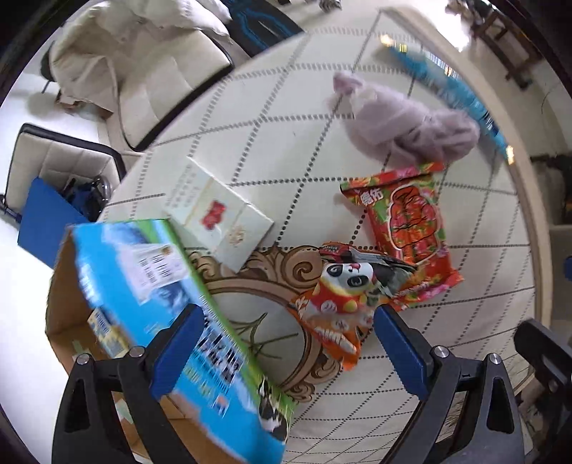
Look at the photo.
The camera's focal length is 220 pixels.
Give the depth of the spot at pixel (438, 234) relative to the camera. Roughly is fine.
0.15 meters
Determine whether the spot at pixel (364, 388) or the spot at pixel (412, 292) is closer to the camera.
the spot at pixel (412, 292)
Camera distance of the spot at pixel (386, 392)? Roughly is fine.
0.17 meters
